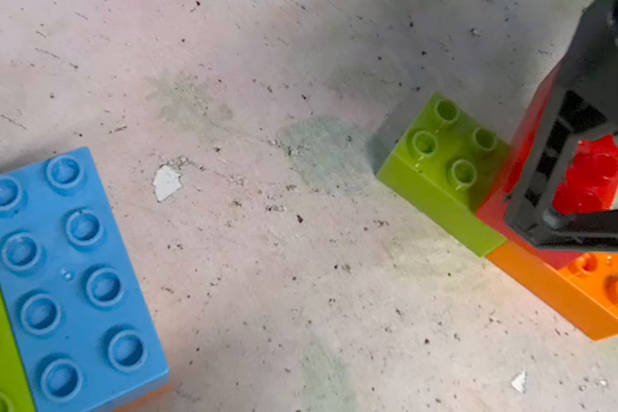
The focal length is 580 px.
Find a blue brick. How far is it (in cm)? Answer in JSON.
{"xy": [86, 335], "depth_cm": 14.3}
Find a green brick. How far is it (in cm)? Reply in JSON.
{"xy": [447, 160], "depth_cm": 19.6}
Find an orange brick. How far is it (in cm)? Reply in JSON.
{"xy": [596, 292], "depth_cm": 18.9}
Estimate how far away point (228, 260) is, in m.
0.195
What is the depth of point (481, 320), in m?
0.200
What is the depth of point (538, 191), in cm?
15.7
